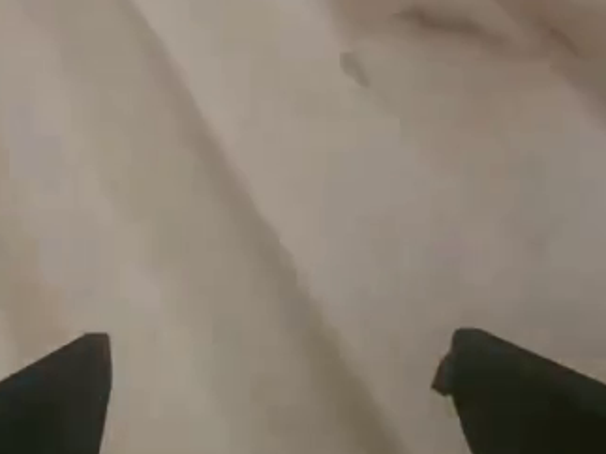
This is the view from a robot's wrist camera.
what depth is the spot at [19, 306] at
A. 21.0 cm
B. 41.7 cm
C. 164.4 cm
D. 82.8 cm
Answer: A
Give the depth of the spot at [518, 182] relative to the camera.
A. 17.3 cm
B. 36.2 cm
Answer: A
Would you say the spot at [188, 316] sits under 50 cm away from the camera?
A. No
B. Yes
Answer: B
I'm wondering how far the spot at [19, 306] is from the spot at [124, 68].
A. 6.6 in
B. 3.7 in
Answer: B
